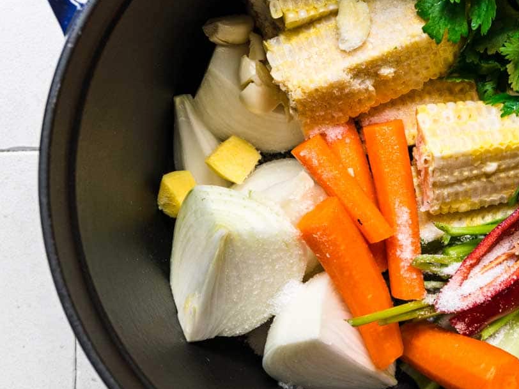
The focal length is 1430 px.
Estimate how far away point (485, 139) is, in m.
0.568
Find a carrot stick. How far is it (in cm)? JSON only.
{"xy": [397, 205], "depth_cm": 58.6}
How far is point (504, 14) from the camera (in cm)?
57.8
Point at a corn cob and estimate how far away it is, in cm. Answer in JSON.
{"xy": [361, 68], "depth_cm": 57.2}
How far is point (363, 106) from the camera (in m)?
0.591
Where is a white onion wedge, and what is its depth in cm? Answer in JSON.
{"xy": [230, 262], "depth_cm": 56.3}
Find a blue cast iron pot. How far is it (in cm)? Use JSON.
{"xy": [227, 378], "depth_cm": 58.1}
